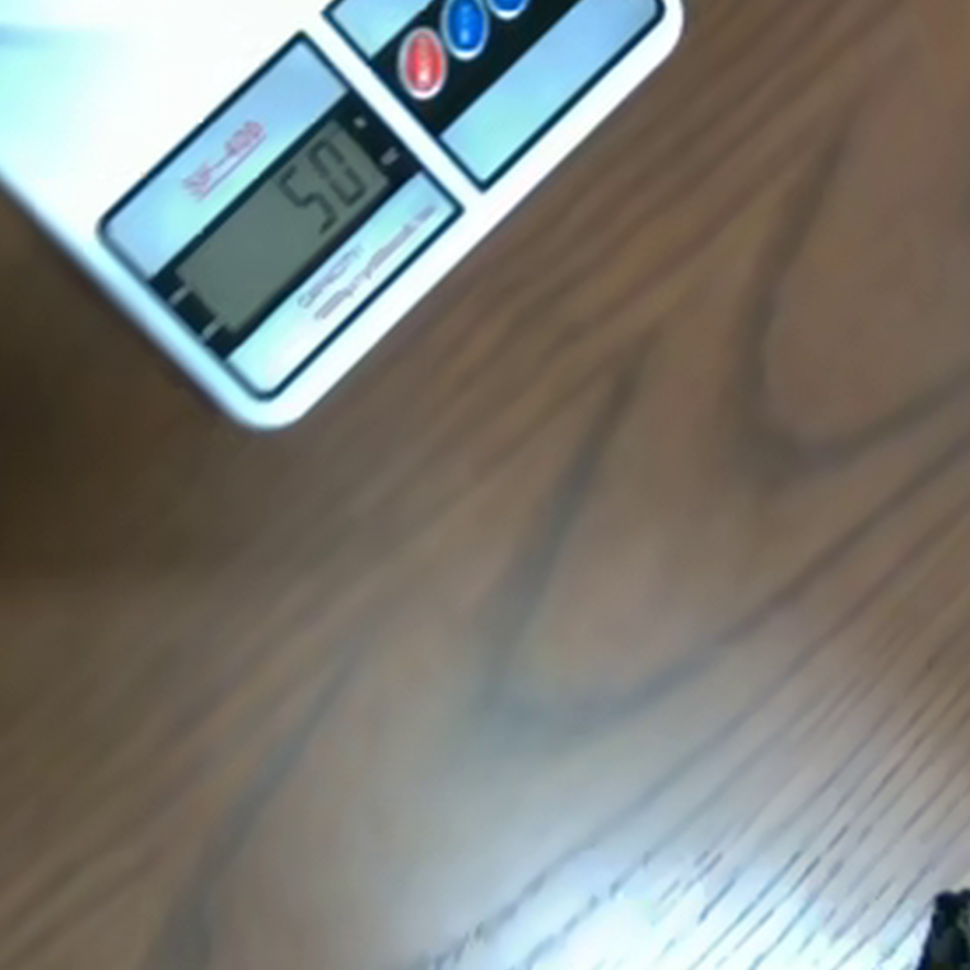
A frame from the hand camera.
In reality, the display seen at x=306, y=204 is 2.1 centimetres wide.
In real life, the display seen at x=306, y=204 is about 5.2 centimetres long.
